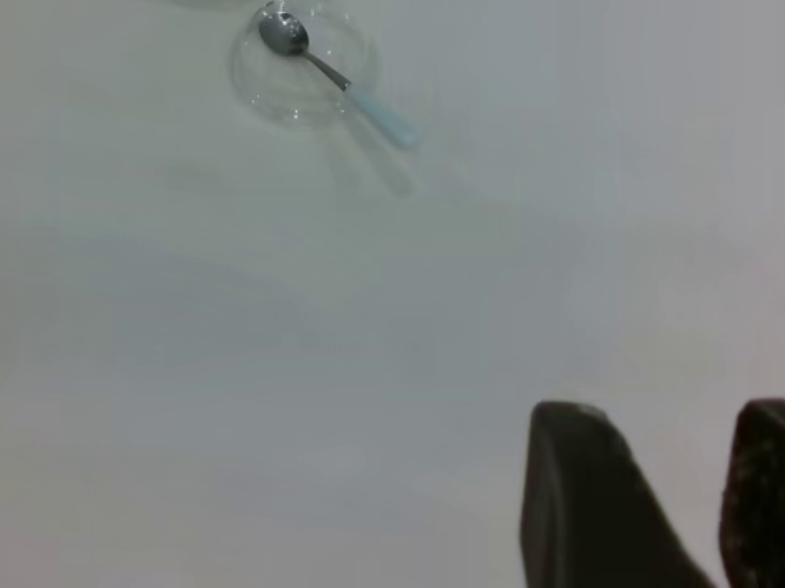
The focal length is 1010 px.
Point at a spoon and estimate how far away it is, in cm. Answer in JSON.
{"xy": [283, 32], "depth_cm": 59.9}
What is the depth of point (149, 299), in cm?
51.0
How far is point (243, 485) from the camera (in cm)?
46.3
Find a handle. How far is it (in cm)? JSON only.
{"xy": [386, 121], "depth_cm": 57.0}
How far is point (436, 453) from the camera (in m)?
0.472
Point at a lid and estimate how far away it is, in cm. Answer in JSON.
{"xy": [283, 87], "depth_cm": 58.1}
